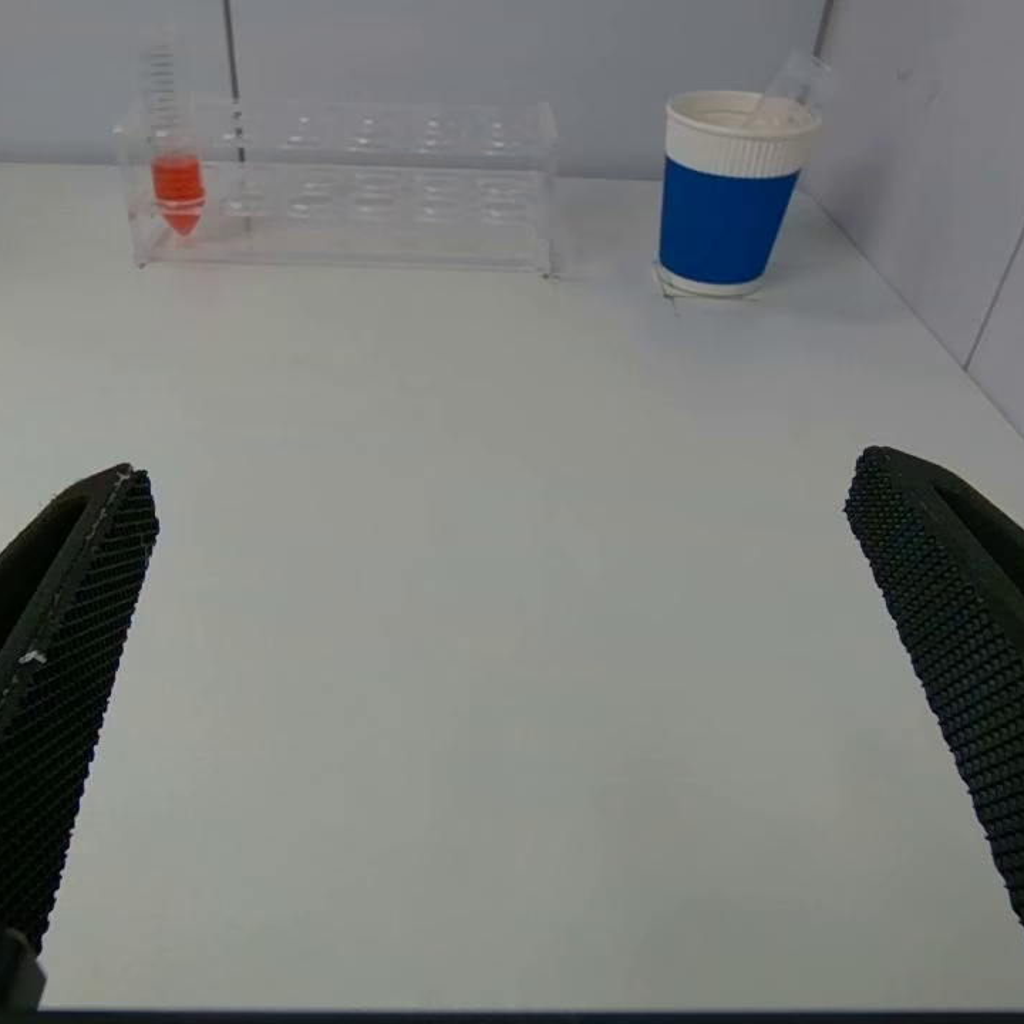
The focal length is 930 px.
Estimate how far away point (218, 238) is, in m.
0.539
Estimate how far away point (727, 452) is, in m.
0.388
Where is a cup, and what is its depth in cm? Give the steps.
Location: (737, 154)
Edge pixels: (733, 296), (745, 91)
Apparent size = √((745 − 733)² + (296 − 91)²) = 205 px
Physical size ≈ 10.9 cm
Depth = focal length × physical size / apparent size = 930 × 10.9 / 205 = 49.4 cm
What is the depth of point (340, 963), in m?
0.216
